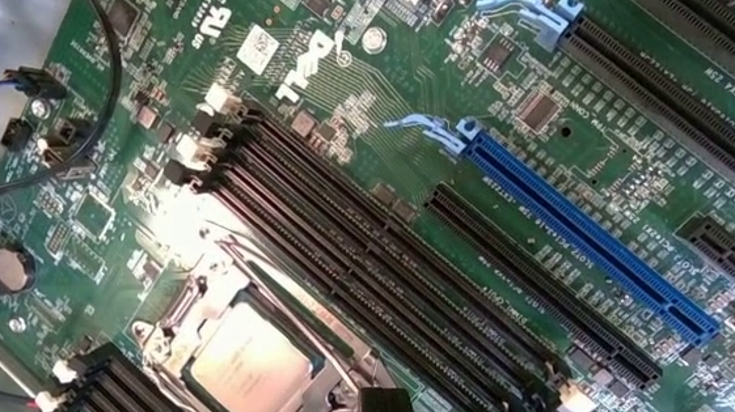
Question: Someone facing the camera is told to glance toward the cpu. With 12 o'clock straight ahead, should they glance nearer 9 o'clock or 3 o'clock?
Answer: 3 o'clock

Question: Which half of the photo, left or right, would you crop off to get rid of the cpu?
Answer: left

